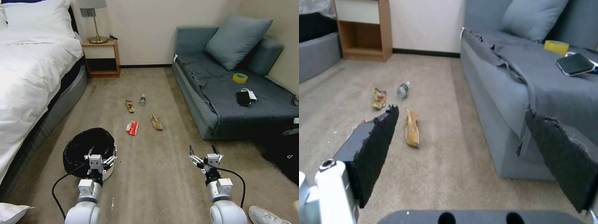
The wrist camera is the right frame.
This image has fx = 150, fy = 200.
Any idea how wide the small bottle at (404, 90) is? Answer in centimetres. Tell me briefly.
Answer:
Around 8 centimeters across.
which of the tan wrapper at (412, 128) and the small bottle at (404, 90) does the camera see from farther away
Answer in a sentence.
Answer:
The small bottle sits farther back.
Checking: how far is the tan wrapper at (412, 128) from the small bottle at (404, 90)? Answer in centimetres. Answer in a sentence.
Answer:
It's about 36 centimeters.
